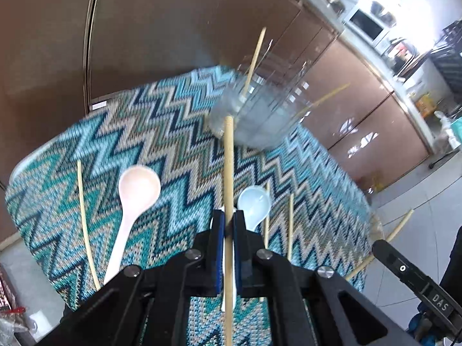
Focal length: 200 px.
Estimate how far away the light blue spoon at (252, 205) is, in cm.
29.1
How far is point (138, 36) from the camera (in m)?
0.254
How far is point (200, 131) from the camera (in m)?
0.325
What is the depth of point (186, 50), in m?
0.362
